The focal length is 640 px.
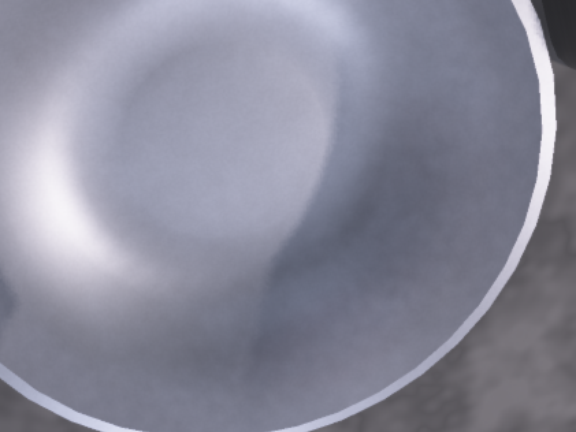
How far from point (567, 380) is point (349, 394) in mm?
107

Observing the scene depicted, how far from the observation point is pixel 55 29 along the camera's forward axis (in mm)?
131

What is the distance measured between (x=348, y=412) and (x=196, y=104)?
85 millimetres

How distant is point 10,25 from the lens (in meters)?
0.122

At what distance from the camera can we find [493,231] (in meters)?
0.155

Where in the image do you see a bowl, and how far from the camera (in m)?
[222, 153], 0.160 m

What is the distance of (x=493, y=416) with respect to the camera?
0.758 ft

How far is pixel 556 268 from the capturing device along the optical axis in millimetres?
206

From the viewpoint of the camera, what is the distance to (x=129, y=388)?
157mm

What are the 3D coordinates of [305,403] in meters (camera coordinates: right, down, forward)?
(0.004, 0.048, 0.164)

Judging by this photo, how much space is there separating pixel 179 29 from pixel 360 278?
80 millimetres

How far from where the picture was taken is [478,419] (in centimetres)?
23.0

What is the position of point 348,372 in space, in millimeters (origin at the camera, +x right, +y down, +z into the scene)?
(15, 41, 167)

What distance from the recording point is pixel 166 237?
16.7 cm
